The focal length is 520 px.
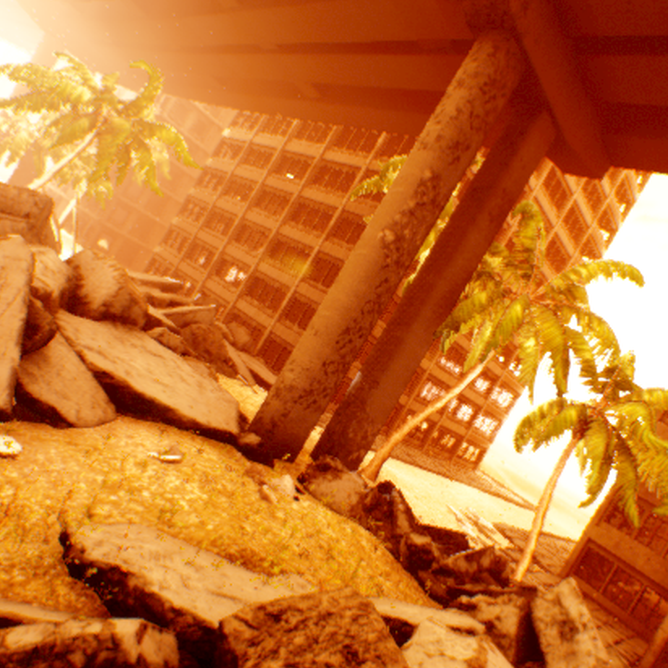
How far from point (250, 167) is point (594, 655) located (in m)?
42.0

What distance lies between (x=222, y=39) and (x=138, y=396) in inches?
1020

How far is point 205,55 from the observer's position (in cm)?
3460

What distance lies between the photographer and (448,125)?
14.5 m

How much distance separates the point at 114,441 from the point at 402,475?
17.7m

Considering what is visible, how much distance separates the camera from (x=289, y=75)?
29693 millimetres

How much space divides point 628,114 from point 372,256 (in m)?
11.2

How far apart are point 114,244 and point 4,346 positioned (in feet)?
174

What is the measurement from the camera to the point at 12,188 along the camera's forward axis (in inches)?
552

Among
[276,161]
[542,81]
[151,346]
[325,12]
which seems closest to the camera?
[151,346]

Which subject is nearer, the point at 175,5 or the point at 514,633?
the point at 514,633

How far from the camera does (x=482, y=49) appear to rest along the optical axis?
14683mm

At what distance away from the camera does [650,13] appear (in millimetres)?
13046

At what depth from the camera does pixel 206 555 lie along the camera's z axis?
7.13 metres

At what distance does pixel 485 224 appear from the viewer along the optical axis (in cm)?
1664

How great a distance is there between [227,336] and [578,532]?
61923mm

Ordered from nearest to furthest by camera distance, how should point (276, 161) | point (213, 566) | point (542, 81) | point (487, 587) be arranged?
point (213, 566) < point (487, 587) < point (542, 81) < point (276, 161)

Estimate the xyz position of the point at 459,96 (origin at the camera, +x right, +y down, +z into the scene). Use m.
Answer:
(3.53, -6.52, 14.56)

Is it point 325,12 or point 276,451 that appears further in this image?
point 325,12

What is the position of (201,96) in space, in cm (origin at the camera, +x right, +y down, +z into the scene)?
(-1031, -1873, 4349)

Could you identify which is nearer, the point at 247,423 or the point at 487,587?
the point at 487,587

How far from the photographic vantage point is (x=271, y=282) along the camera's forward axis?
1412 inches

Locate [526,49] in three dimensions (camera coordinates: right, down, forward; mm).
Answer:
(5410, -7881, 14616)
